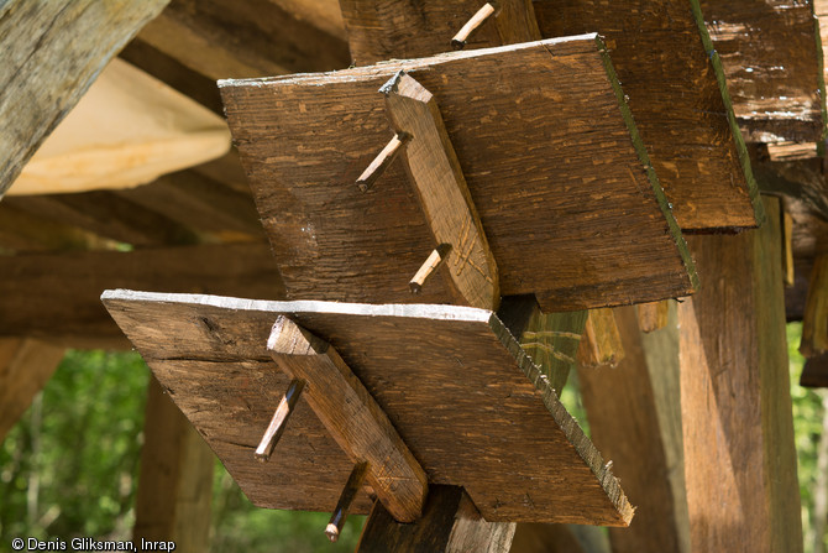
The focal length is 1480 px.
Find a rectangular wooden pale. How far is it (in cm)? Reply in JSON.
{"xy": [407, 380], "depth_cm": 149.9}
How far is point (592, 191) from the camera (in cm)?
159.5
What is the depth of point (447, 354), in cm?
144.8
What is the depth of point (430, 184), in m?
1.596
